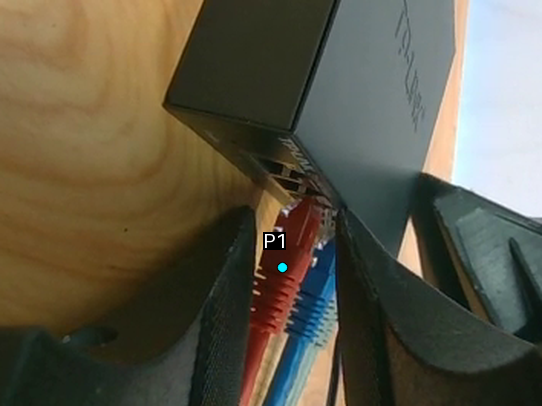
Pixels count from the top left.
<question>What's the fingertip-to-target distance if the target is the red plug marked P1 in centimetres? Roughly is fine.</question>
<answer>Around 1 cm to the red plug marked P1.</answer>
